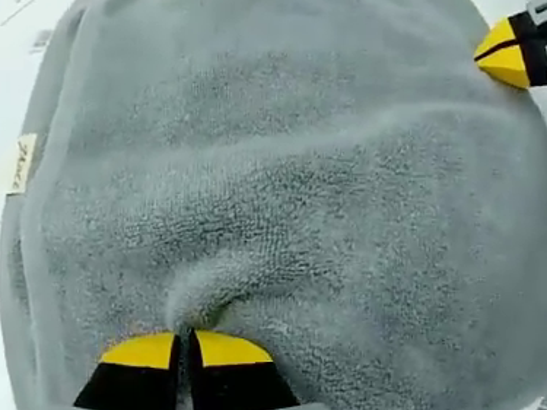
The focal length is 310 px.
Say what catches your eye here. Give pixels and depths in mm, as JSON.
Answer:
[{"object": "small label", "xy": [21, 164], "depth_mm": 132}, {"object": "grey terry towel", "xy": [283, 127], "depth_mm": 140}]

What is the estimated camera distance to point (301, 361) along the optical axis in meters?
0.106

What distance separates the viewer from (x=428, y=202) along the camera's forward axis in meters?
0.131

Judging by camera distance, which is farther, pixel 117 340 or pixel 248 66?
pixel 248 66

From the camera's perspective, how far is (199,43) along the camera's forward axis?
15.4cm

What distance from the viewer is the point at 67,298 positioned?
0.355 feet

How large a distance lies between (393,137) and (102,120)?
14.5 cm

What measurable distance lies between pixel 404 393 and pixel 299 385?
47mm

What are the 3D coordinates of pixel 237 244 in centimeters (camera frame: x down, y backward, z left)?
(1.5, -11.9, 1.4)

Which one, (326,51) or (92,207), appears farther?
(326,51)

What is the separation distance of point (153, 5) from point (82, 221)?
0.505 feet

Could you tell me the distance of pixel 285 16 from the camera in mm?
168

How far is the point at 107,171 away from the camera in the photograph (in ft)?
0.415

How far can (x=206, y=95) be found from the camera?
0.143 metres

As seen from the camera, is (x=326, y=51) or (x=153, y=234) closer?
(x=153, y=234)

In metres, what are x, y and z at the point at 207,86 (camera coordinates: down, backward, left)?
(-0.059, -0.144, 0.031)

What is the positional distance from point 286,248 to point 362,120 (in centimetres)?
7.5

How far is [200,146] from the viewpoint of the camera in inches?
5.27
